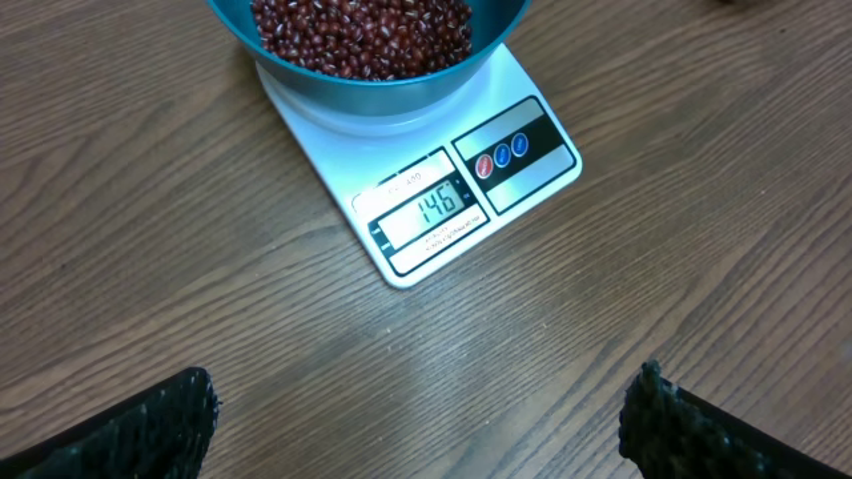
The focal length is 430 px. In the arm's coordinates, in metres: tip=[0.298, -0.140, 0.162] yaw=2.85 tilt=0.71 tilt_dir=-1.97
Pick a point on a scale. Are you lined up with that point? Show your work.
Scale: pixel (333, 159)
Where the gripper would land if lowered vertically: (398, 367)
Offset right in the picture ~ -0.044 m
Offset up in the picture ~ 0.121 m
Picture right, in the arm's axes = (cos(yaw), sin(yaw)) = (cos(2.85), sin(2.85)) = (-0.958, 0.287)
Picture up, in the arm's axes = (-sin(yaw), cos(yaw)) = (-0.287, -0.958)
Move = offset right * picture right + offset up * picture up = -0.044 * (-0.958, 0.287) + 0.121 * (-0.287, -0.958) = (0.007, -0.129) m
Goal = tip + move = (0.298, -0.140) + (0.007, -0.129) = (0.305, -0.269) m
Length of the move = sqrt(0.007**2 + (-0.129)**2) = 0.129 m
Lined up (within 0.02 m)? 0.129 >= 0.02, so no
